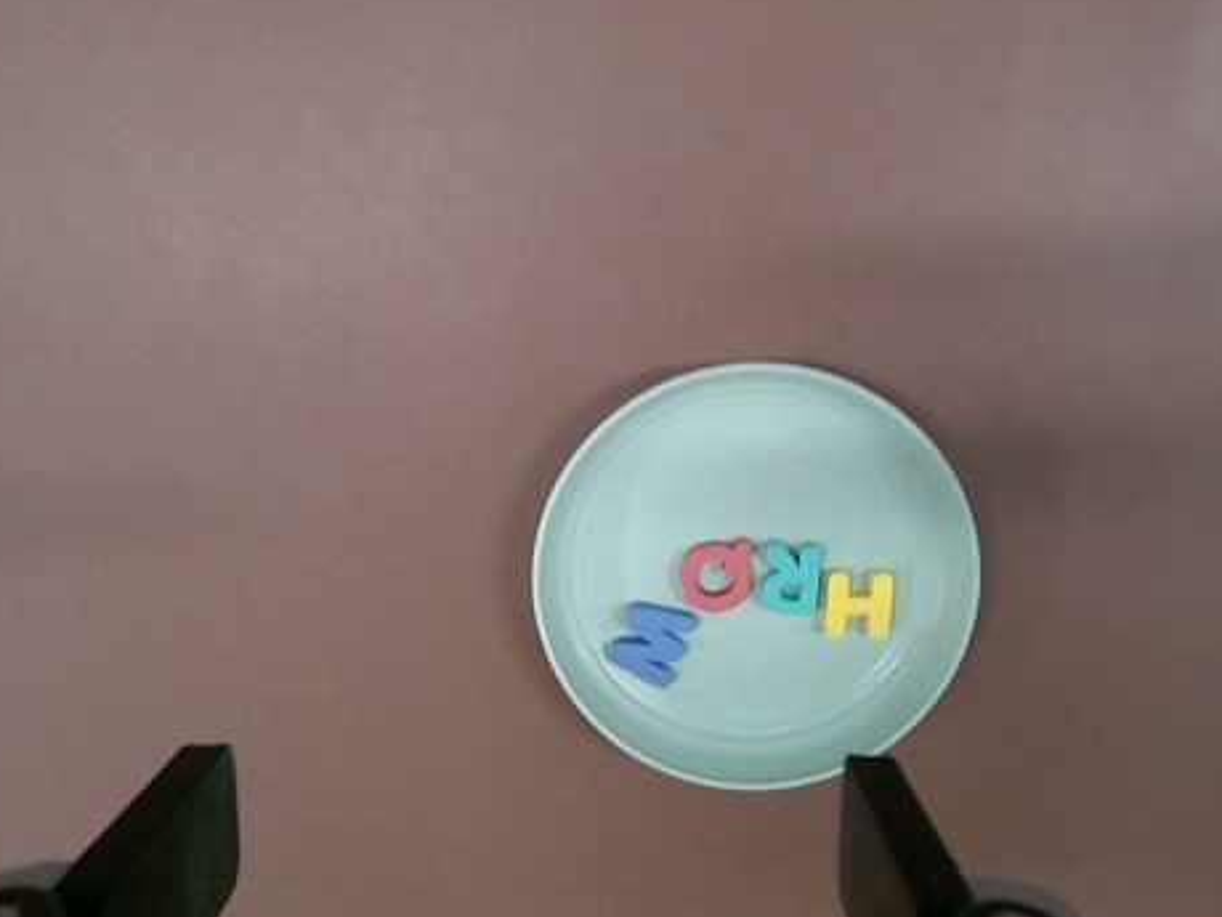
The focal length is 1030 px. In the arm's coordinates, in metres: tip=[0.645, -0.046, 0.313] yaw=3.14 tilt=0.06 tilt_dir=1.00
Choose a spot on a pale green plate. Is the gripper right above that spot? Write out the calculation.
Pale green plate: pixel (761, 453)
Going straight down, the gripper lands at: (606, 459)
Error right in the picture ≈ 0.071 m
Error up in the picture ≈ 0.000 m
Picture right, in the arm's axes = (cos(yaw), sin(yaw)) = (cos(3.14), sin(3.14)) = (-1.000, 0.002)
Picture up, in the arm's axes = (-sin(yaw), cos(yaw)) = (-0.002, -1.000)
Move = error right × picture right + error up × picture up = 0.071 × (-1.000, 0.002) + 0.000 × (-0.002, -1.000) = (-0.071, 0.000) m
Target = tip + move = (0.645, -0.046) + (-0.071, 0.000) = (0.574, -0.046) m
Distance to move = √((-0.071)² + 0.000²) = 0.071 m
Lined up (within 0.02 m)? 0.071 ≥ 0.02, so no
